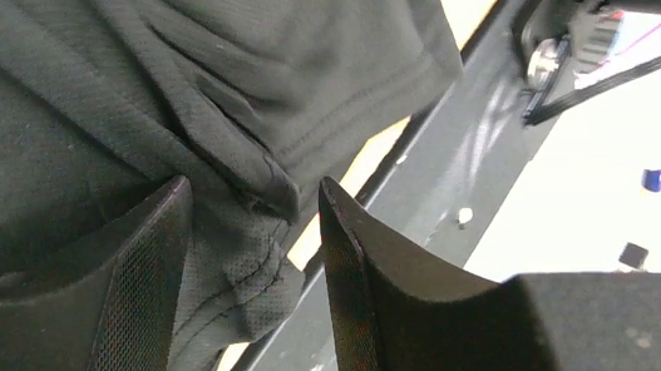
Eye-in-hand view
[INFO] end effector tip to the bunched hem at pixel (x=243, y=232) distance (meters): 0.019
